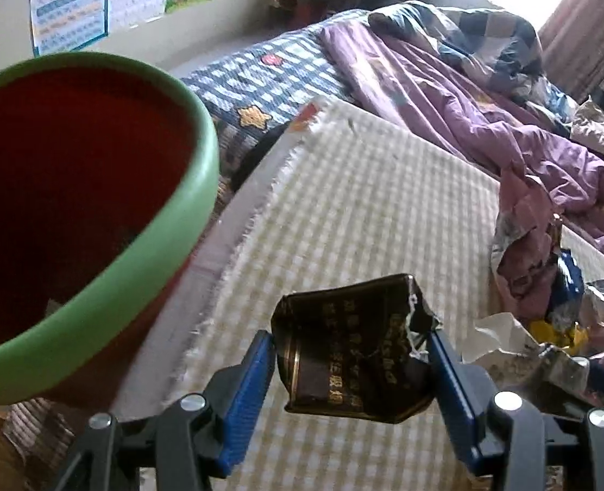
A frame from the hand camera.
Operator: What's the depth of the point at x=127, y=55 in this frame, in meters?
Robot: 1.355 m.
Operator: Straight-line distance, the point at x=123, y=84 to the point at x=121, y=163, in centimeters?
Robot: 7.0 cm.
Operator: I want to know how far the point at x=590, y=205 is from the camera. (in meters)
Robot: 0.828 m.
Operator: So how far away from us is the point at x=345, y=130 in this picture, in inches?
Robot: 11.9 in.
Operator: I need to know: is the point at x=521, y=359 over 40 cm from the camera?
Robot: No.
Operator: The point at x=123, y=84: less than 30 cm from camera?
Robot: Yes.
